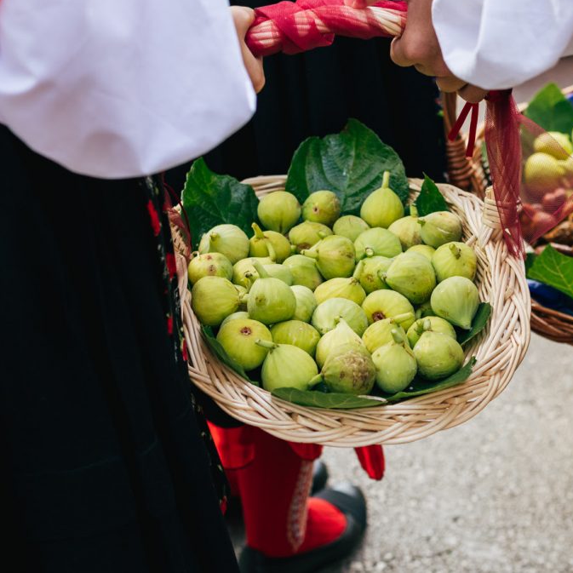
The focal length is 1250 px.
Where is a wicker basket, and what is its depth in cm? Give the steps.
Position in the image: (404, 413)
Edge pixels: (224, 409), (527, 306)
Size in pixels = √((527 − 224)² + (409 − 306)²) = 320 px
Physical size ≈ 27.3 cm
Distance = focal length × physical size ÷ size in pixels = 1250 × 27.3 ÷ 320 = 106.6 cm
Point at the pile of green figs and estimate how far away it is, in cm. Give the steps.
Position in the image: (337, 293)
Edge pixels: (190, 285), (478, 299)
Size in pixels = √((478 − 190)² + (299 − 285)²) = 288 px
Physical size ≈ 26.4 cm
Distance = focal length × physical size ÷ size in pixels = 1250 × 26.4 ÷ 288 = 114.6 cm
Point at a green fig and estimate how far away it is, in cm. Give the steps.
Position in the image: (394, 364)
Edge pixels: (392, 393), (396, 328)
Size in pixels = √((396 − 392)² + (393 − 328)²) = 65 px
Physical size ≈ 5.6 cm
Distance = focal length × physical size ÷ size in pixels = 1250 × 5.6 ÷ 65 = 107.7 cm
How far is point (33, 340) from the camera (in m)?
0.869
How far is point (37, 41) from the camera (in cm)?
78.2
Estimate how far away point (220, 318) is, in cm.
111.7
